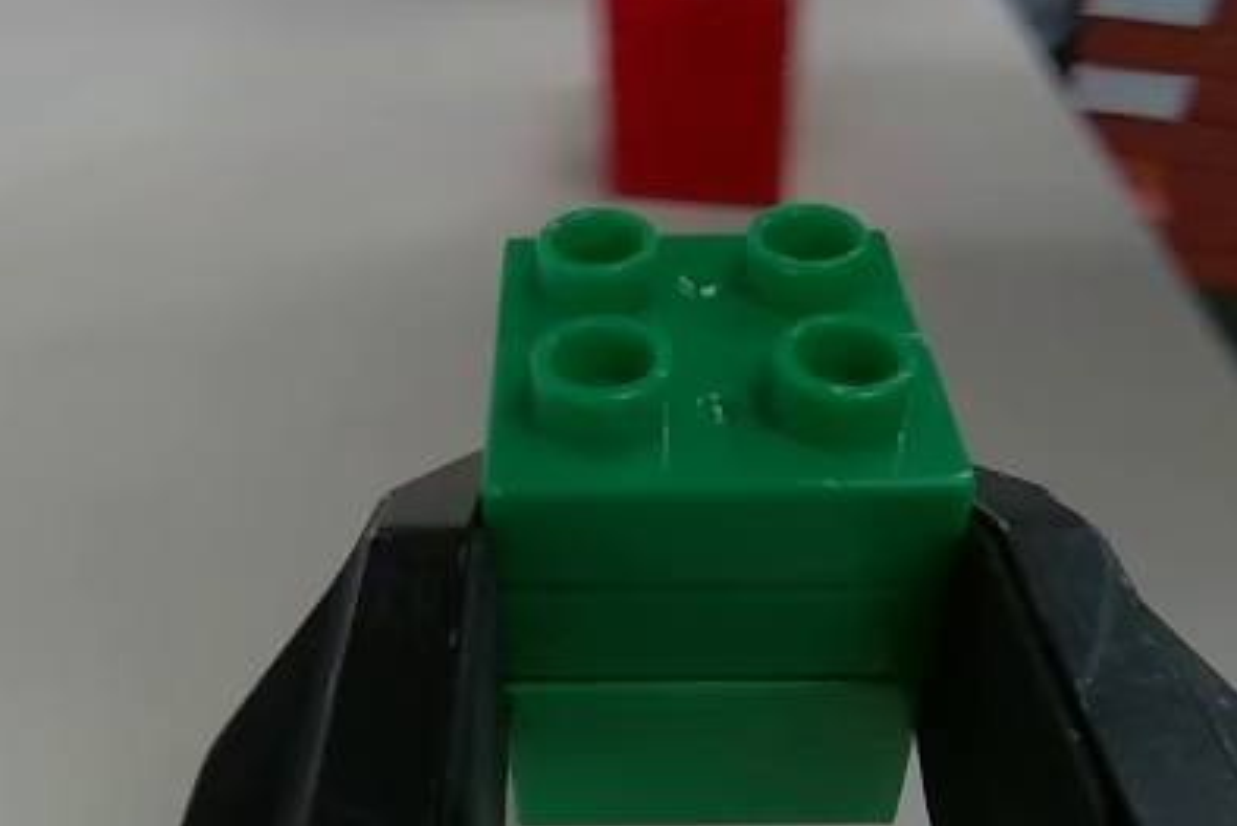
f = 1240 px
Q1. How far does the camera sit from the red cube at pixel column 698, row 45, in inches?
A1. It's roughly 7.6 inches from the lens.

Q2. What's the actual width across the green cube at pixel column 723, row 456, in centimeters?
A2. 3.2 centimeters, roughly.

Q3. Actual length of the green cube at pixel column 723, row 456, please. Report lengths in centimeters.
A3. It measures roughly 4.7 centimeters.

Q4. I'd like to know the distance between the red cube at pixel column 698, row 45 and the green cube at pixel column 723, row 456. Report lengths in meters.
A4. I'd say 0.127 meters.

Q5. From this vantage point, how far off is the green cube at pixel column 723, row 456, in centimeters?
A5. Its depth is about 8.1 centimeters.

